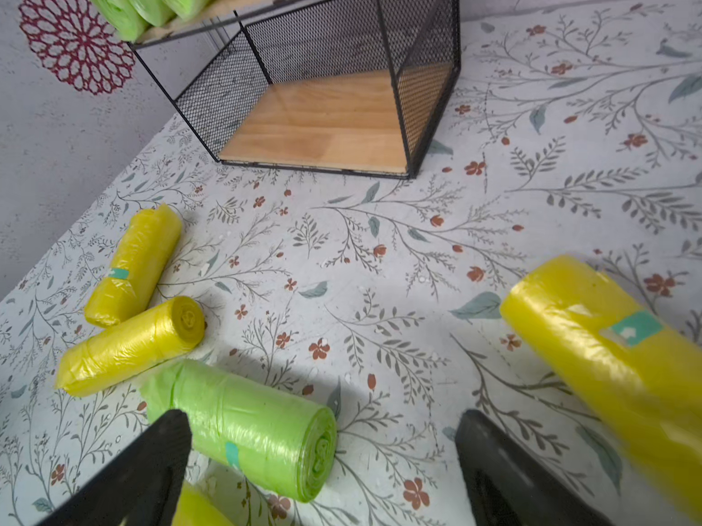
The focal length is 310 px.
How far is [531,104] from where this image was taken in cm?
30.0

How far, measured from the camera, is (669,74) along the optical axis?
0.269m

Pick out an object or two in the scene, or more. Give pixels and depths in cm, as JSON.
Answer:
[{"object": "shelf", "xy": [324, 126], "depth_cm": 36.9}]

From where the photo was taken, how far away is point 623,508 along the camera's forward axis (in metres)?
0.158

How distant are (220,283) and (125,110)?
544 mm

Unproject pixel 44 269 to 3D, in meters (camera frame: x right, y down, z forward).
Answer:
(-0.517, 0.010, 0.463)

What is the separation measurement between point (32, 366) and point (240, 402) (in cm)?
36.9

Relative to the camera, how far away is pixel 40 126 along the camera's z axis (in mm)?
493

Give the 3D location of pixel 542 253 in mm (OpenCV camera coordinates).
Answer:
(133, -7, 229)

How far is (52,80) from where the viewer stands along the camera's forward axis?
0.491 metres

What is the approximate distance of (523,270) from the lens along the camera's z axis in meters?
0.227

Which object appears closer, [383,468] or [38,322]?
[383,468]

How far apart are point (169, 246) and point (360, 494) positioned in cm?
31.9

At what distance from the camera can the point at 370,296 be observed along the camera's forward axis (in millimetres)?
254

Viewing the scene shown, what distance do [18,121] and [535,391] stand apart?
80.0cm

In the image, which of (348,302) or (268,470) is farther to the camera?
(348,302)

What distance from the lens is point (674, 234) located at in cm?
21.0
